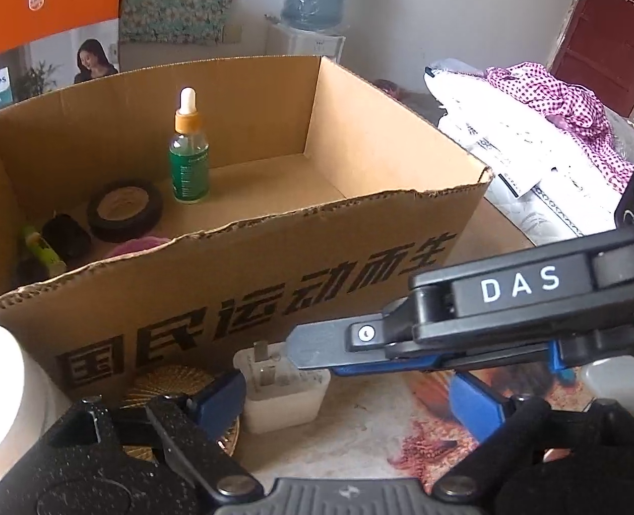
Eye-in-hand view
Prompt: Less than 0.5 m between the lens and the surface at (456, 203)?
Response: Yes.

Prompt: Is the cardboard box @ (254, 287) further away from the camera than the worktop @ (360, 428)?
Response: No.

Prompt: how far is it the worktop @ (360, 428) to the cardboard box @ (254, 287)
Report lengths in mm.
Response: About 110 mm.

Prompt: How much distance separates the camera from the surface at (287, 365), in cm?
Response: About 17.3 cm.

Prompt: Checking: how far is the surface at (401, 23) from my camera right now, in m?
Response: About 1.752 m.

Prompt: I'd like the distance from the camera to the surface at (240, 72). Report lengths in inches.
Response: About 12.4 in.

